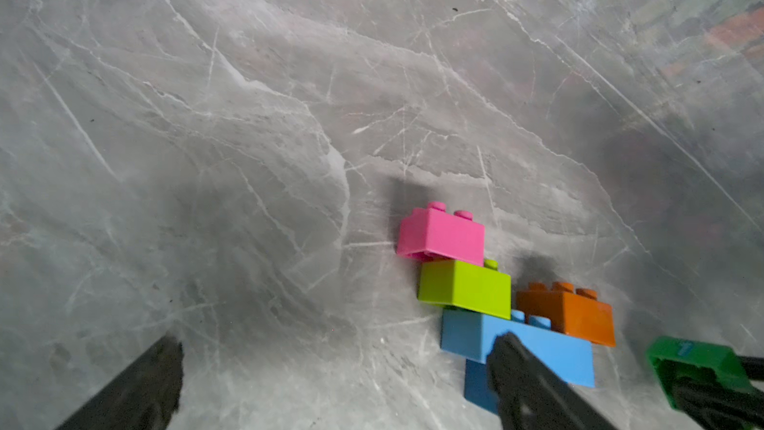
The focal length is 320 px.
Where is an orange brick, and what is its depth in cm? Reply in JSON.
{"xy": [567, 314], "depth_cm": 15.9}
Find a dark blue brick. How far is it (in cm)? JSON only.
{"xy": [477, 384], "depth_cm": 16.1}
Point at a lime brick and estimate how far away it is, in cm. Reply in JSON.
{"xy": [464, 289], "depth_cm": 15.0}
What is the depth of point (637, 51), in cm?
30.4
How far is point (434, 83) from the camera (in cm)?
22.1
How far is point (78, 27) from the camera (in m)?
0.17
